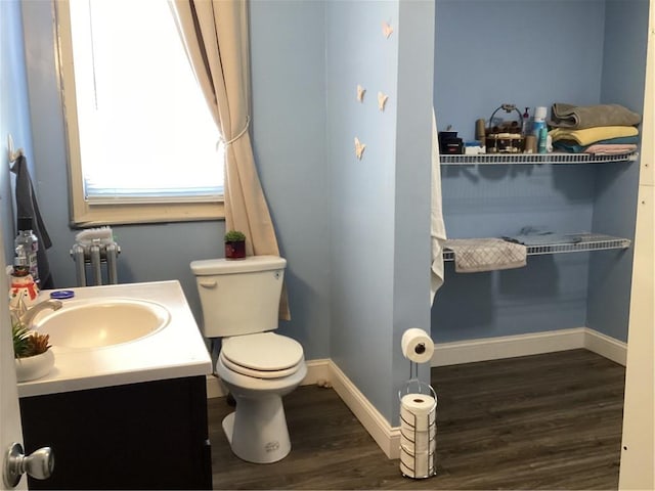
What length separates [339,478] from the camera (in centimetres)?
243

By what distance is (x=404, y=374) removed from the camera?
2568 millimetres

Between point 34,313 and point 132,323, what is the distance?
52 centimetres

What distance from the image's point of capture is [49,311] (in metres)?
1.96

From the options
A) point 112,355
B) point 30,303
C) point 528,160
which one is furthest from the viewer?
point 528,160

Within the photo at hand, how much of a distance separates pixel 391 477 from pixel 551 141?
84.9 inches

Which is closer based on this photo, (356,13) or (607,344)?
(356,13)

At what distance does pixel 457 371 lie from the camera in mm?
3561

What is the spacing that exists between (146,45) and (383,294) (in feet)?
5.37

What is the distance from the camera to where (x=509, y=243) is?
326 cm

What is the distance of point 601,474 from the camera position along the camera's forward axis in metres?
2.44

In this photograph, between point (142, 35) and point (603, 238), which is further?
point (603, 238)

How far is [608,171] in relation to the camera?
3.70 m

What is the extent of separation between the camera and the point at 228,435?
108 inches

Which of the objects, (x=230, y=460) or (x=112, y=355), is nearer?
(x=112, y=355)

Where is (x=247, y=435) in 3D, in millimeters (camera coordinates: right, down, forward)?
(-349, 825, 2572)

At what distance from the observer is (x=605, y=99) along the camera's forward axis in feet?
12.1

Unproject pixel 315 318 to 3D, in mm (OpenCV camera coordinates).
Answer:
(-66, 411, 3320)

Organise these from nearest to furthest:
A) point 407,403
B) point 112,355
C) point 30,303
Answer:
point 112,355
point 30,303
point 407,403

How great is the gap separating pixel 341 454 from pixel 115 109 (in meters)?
1.92

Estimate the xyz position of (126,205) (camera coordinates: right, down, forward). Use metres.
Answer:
(-0.99, -0.20, 2.92)

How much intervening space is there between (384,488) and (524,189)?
6.82 feet

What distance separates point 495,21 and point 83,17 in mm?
2228
